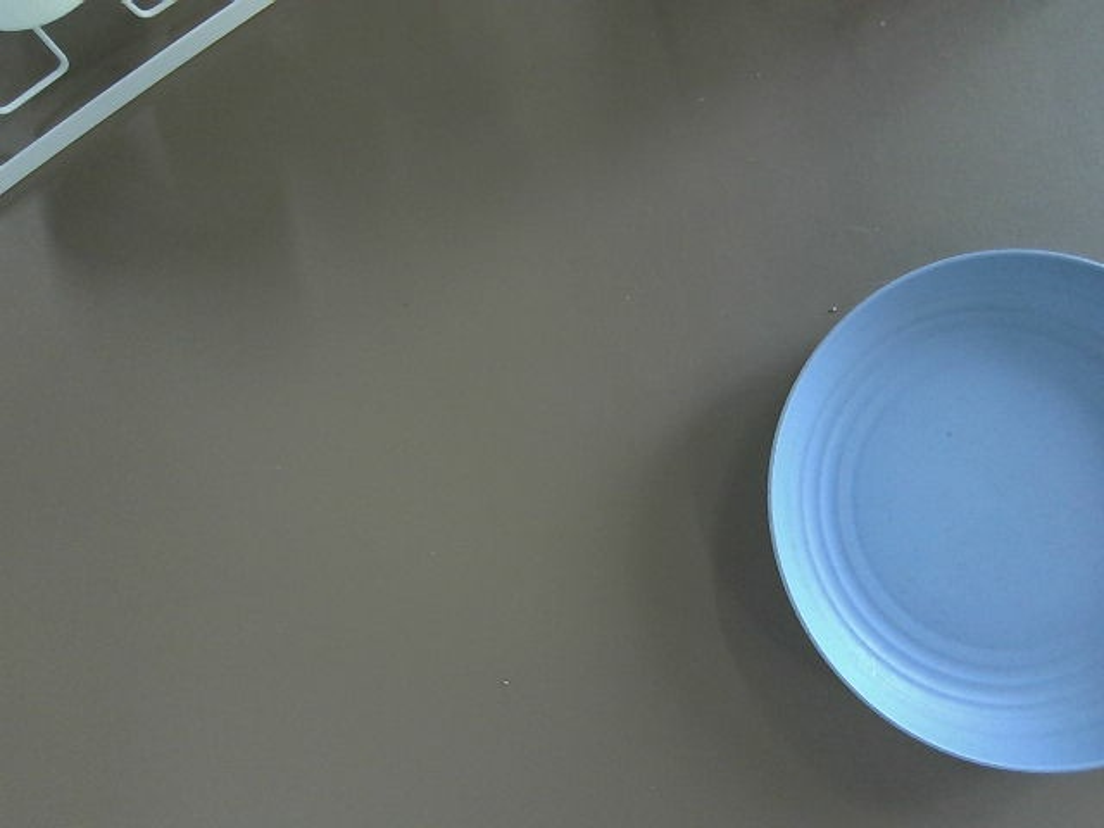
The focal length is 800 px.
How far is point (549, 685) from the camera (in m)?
0.372
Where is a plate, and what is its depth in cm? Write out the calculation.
Position in the image: (937, 461)
Edges: (936, 264), (936, 746)
Size in the image = 746 - 264 = 482 px
Real size: about 20.9 cm
Depth = focal length * real size / size in the image = 800 * 20.9 / 482 = 34.7 cm
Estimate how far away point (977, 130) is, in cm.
39.3
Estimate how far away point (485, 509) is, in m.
0.383
